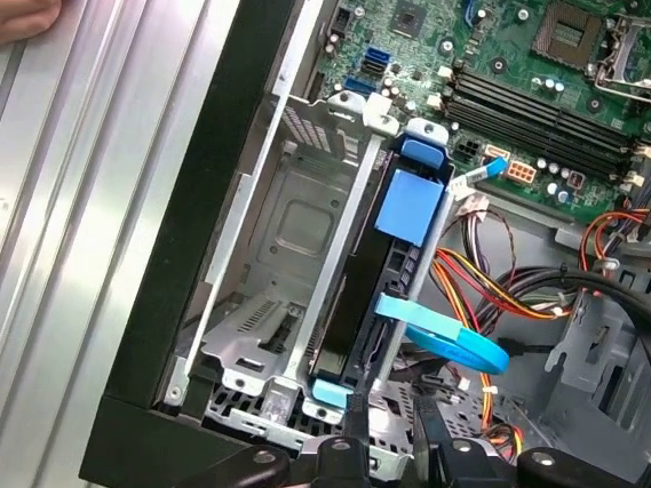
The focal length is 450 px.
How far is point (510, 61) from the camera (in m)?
0.33
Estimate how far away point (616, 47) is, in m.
0.32
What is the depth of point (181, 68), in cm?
33.9
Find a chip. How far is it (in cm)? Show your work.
Position in the image: (566, 36)
Endpoints: (541, 24), (594, 45)
Size in pixels = sqrt((594 - 541)^2 + (45 - 24)^2) = 57 px
True size: about 4.2 cm
Distance = focal length * true size / size in pixels = 450 * 4.2 / 57 = 33.2 cm
